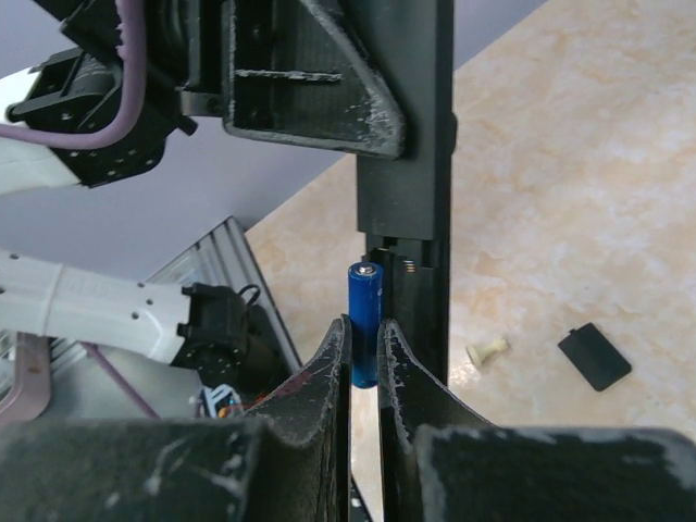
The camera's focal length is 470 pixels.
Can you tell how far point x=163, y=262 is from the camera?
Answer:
0.800 m
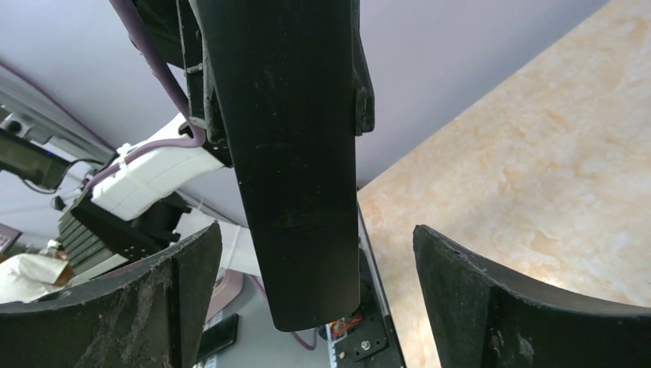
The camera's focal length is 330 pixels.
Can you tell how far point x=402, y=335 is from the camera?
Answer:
0.499 m
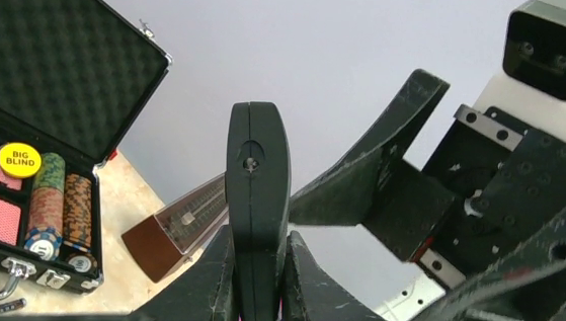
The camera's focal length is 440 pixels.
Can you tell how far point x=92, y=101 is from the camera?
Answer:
0.631 m
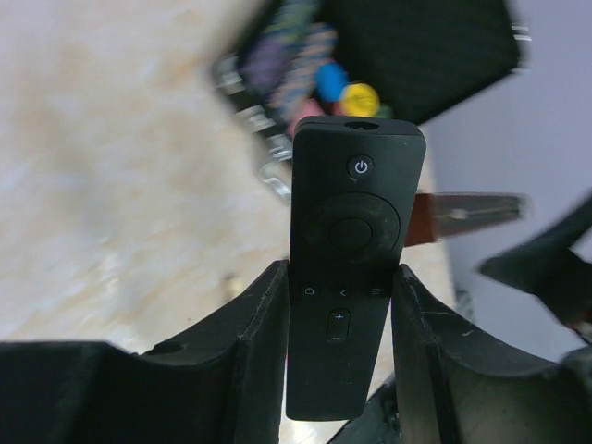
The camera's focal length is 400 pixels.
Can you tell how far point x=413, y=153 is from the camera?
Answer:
0.117 m
